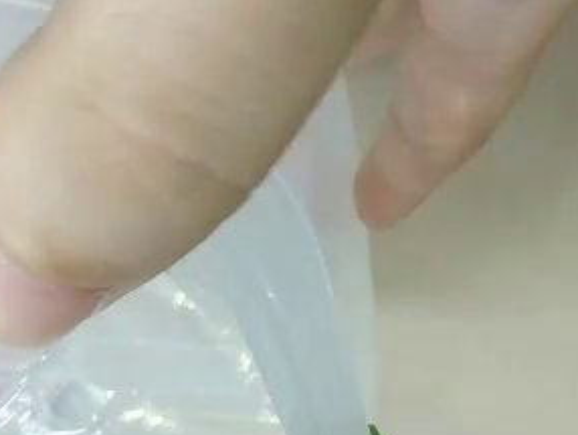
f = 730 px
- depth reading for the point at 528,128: 10.5 inches.
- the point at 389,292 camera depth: 13.0 inches.
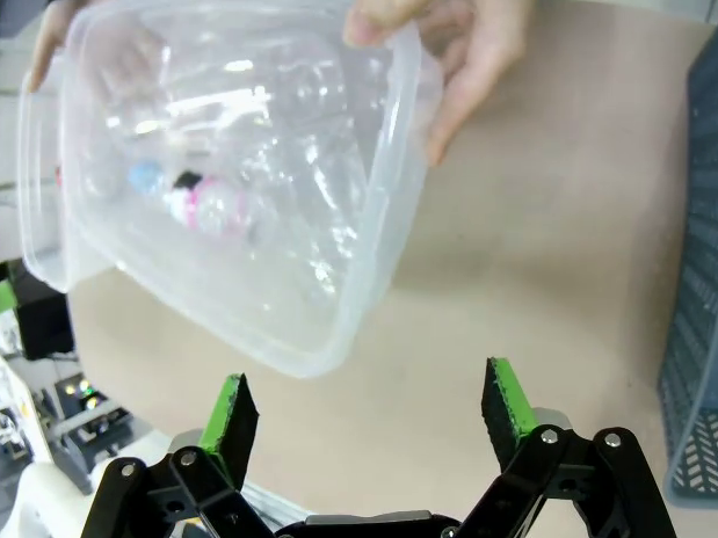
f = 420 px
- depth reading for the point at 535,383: 13.0 inches.
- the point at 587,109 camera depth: 10.6 inches.
